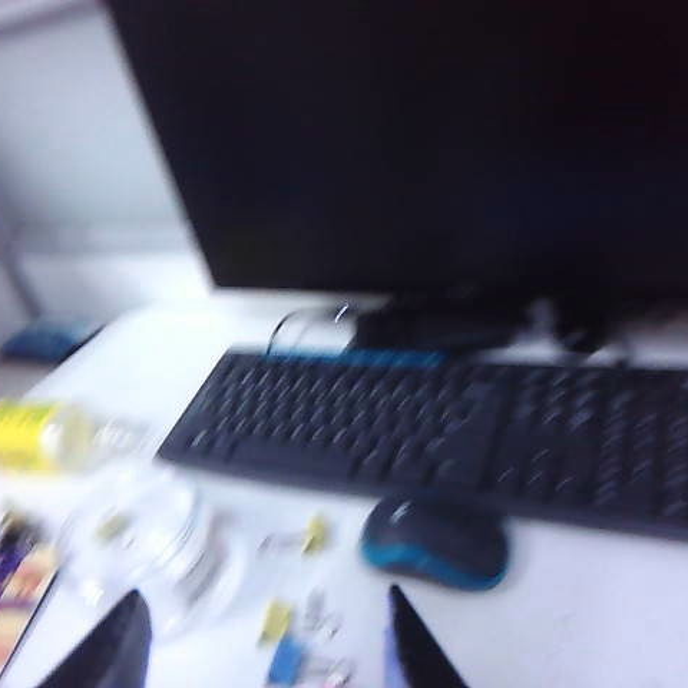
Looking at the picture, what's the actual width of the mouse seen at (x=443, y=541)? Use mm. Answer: 53 mm.
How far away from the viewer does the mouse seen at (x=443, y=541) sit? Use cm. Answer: 40 cm.
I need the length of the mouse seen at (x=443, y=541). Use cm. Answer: 9 cm.
